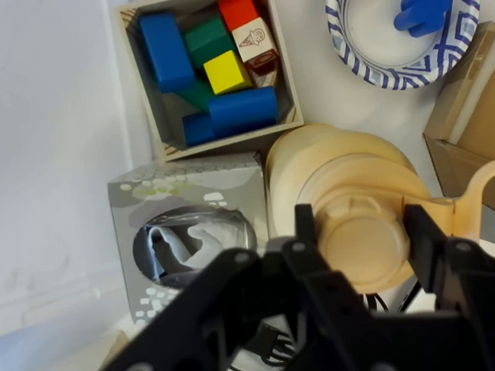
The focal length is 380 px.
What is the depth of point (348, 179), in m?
0.182
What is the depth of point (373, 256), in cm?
16.3
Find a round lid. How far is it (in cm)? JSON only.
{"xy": [364, 240], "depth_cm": 16.2}
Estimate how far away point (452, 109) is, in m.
0.383
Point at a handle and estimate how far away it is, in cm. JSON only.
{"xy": [467, 218], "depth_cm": 18.4}
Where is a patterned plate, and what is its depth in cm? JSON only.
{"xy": [416, 73], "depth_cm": 38.4}
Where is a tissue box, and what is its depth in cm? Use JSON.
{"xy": [210, 183], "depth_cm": 28.1}
